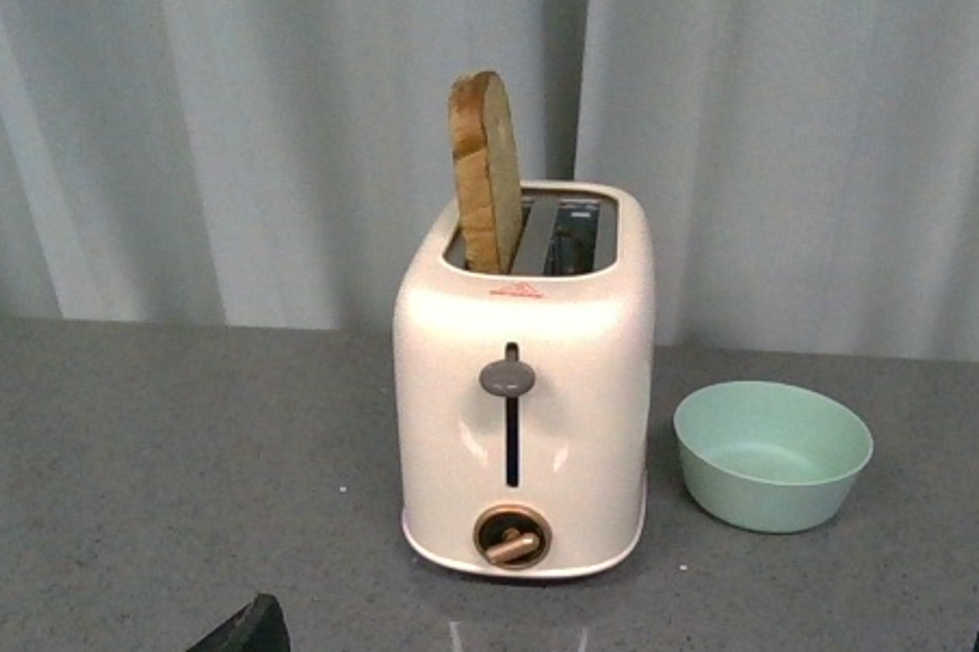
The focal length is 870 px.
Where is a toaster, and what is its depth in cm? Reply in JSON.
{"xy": [520, 367], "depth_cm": 37.7}
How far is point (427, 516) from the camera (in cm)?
44.6
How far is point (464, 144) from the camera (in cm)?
42.0
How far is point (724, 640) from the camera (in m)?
0.438
